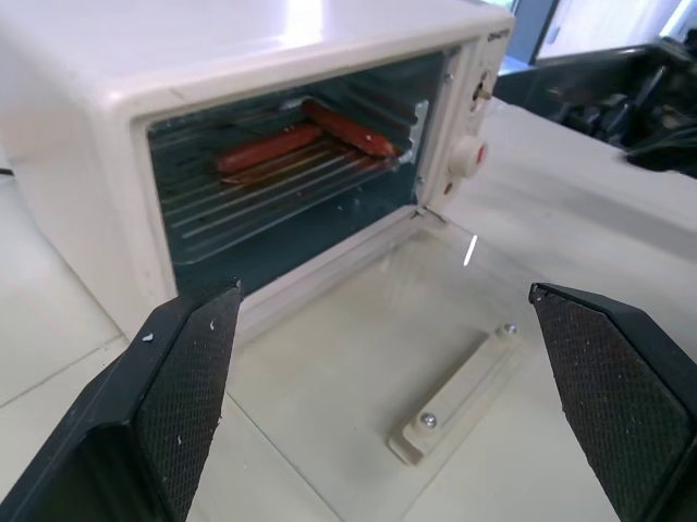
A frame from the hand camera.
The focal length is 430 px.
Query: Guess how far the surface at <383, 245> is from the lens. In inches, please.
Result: Estimated at 16 inches.
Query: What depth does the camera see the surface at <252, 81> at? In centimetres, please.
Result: Approximately 18 centimetres.
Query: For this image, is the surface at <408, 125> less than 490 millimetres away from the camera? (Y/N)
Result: Y
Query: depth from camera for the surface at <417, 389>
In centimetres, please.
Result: About 29 centimetres.
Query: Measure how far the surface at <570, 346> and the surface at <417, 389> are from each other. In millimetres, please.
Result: I'd say 213 millimetres.
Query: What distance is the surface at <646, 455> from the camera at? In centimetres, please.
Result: 7 centimetres or so.
